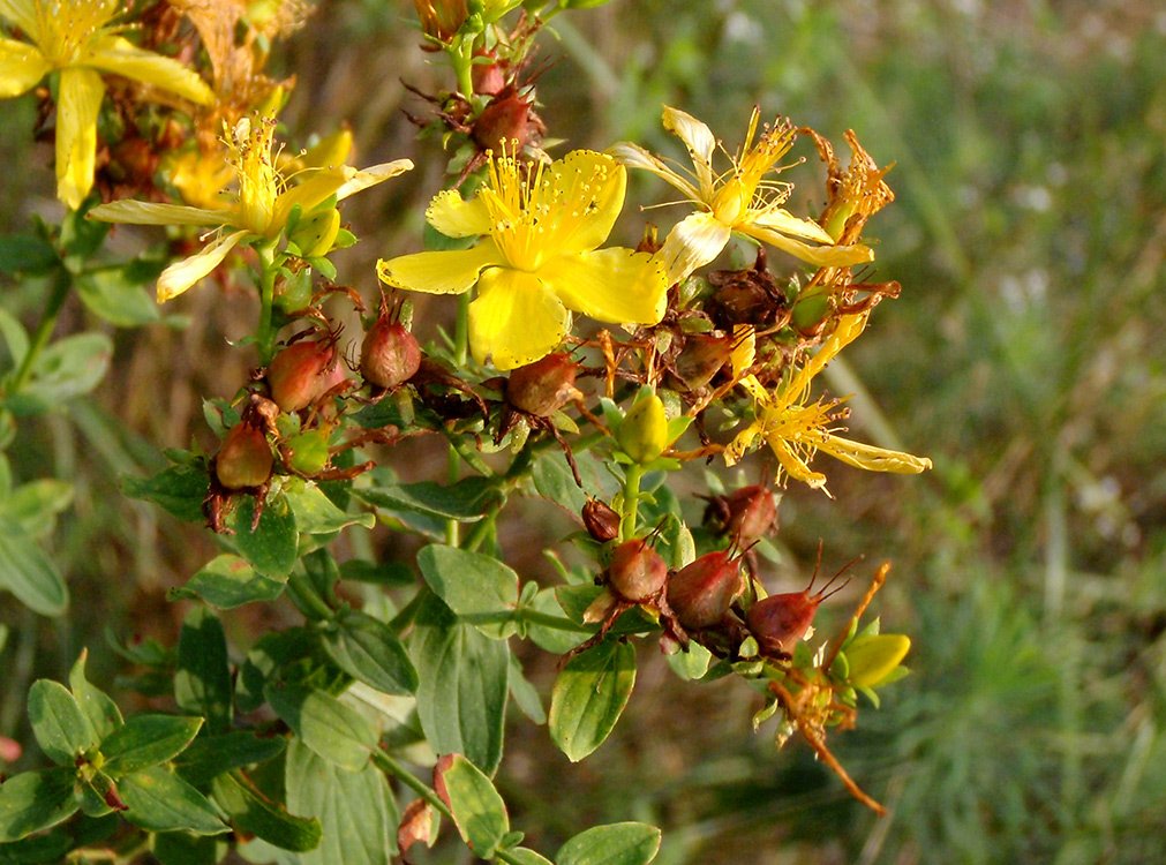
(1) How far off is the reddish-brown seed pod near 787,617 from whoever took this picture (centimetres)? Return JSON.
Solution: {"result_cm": 11.4}
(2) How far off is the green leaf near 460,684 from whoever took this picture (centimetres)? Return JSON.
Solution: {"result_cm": 12.8}
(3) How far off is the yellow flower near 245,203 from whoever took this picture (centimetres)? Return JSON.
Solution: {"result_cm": 12.2}
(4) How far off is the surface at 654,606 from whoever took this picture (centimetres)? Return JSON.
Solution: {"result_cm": 11.4}
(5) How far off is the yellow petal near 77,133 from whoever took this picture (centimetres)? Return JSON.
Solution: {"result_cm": 13.9}
